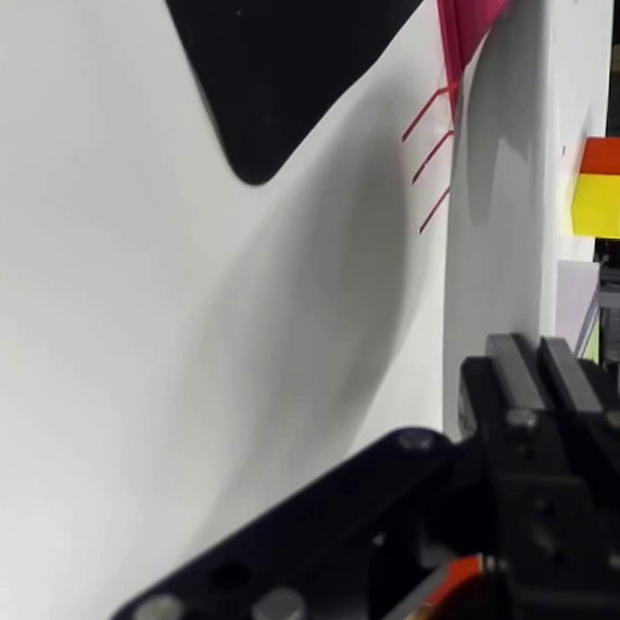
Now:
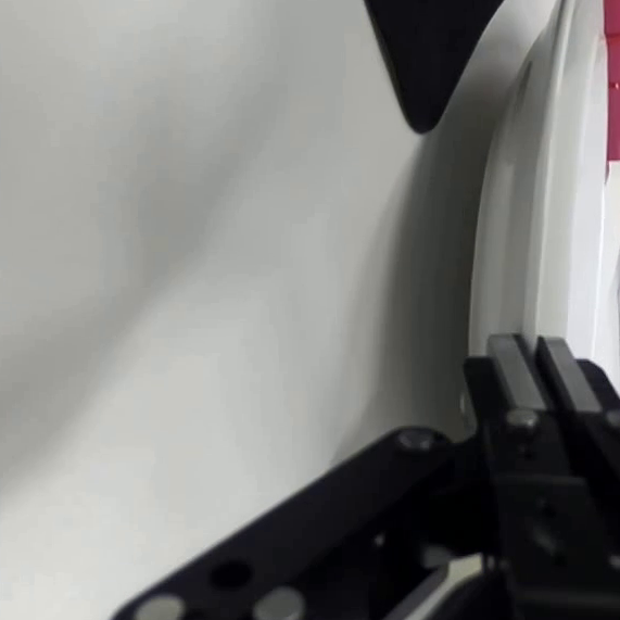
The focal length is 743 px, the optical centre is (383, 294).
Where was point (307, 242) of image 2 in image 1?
[94, 271]
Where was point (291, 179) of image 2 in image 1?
[77, 208]
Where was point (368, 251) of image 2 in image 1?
[175, 289]
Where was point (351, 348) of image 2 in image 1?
[144, 381]
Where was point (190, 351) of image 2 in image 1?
out of view
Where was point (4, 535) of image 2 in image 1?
out of view
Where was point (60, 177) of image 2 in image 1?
out of view
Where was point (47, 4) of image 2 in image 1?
out of view
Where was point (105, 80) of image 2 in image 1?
out of view
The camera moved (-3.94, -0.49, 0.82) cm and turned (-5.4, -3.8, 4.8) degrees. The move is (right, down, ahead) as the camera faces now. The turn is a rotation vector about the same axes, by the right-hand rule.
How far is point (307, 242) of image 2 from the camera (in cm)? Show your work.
In image 1: (94, 271)
Lens distortion: small
Without the rotation = (94, 271) rotated by (5.4, 3.8, -4.8) degrees = (144, 224)
Parallax in x = 144 - 307 = -163 px
Pixels from centre = 144 - 383 = -239 px
Depth = (focal length * move right - pixels from centre * move ahead) / parallax = (743 * (-3.94) - (-239) * 0.82) / (-163) = (-2927.42 - (-195.98)) / (-163) = -2731.44 / (-163) = 16.8 cm
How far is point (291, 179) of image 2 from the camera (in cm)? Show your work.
In image 1: (77, 208)
Lens distortion: small
Without the rotation = (77, 208) rotated by (5.4, 3.8, -4.8) degrees = (121, 163)
Parallax in x = 121 - 291 = -170 px
Pixels from centre = 121 - 383 = -262 px
Depth = (focal length * move right - pixels from centre * move ahead) / parallax = (743 * (-3.94) - (-262) * 0.82) / (-170) = (-2927.42 - (-214.84)) / (-170) = -2712.58 / (-170) = 16.0 cm
